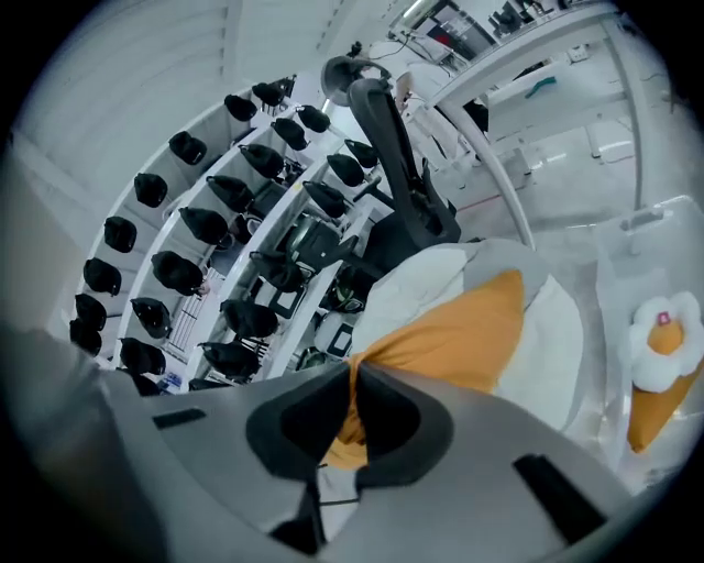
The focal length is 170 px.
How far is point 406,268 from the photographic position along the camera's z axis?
2.049ft

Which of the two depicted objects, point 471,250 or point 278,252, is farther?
point 278,252

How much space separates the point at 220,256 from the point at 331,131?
1.312 m

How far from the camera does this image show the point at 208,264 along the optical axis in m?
1.056

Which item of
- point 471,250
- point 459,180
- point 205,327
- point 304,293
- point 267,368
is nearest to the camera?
point 471,250

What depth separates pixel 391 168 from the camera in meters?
0.394

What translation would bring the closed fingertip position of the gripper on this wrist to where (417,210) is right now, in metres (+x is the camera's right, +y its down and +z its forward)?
(0.254, -0.338, 0.512)

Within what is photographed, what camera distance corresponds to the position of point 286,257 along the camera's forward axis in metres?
0.702

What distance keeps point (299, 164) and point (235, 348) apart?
1.560m

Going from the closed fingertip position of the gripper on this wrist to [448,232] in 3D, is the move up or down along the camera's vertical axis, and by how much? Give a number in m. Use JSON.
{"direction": "up", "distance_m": 0.254}

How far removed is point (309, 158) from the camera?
1.304 m

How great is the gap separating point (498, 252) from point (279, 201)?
947mm

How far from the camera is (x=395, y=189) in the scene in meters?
0.450

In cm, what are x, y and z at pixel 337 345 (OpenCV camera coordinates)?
(-13.0, 44.3, 108.6)

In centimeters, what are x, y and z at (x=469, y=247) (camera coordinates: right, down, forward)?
(38.4, -11.3, 49.5)

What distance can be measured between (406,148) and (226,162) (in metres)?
0.899

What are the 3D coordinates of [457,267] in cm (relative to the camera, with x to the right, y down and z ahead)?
(34.2, -4.5, 51.2)

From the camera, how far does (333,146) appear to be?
0.908 meters

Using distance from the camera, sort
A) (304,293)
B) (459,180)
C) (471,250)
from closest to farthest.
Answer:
(471,250) < (304,293) < (459,180)

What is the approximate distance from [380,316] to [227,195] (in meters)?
0.904

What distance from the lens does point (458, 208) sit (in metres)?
1.193

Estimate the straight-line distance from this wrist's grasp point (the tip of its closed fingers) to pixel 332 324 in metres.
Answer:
1.015

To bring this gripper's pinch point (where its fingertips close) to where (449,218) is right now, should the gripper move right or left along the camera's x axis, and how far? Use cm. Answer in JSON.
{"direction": "right", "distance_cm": 39.2}

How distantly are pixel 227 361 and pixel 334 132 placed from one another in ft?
4.876

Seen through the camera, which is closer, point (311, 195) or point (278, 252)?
point (278, 252)

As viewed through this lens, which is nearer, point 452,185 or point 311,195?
point 311,195

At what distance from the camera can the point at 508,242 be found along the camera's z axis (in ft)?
1.289
